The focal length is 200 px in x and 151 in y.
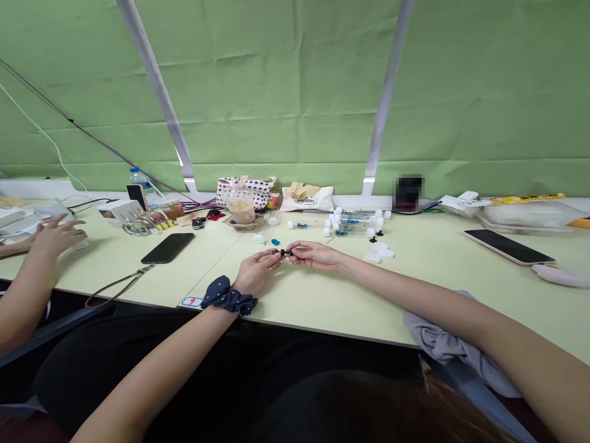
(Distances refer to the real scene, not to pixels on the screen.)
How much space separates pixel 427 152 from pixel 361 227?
1.205 feet

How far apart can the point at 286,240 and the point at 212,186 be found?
1.599 ft

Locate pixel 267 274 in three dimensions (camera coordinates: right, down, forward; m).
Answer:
(-0.059, 0.146, 0.406)

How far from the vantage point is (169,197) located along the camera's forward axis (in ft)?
2.378

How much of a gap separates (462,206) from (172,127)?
3.610 feet

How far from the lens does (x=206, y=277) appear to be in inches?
17.23

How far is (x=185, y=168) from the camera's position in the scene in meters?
0.854

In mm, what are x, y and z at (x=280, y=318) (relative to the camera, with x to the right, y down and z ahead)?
(-26, 224, 340)

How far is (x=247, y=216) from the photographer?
0.602 meters

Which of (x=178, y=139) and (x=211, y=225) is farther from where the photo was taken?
(x=178, y=139)

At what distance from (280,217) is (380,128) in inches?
20.18

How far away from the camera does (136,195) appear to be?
2.719 feet

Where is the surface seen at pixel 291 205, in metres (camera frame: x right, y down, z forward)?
(-0.017, -0.081, 0.755)

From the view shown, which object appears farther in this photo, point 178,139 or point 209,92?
point 178,139

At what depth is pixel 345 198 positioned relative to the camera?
2.517 ft

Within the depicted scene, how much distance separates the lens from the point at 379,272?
1.135ft

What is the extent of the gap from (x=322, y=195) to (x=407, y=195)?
0.301 meters

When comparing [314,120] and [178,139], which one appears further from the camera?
[178,139]

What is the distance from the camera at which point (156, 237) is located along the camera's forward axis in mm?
645

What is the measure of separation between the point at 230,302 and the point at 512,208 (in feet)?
2.636

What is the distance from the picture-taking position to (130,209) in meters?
0.710
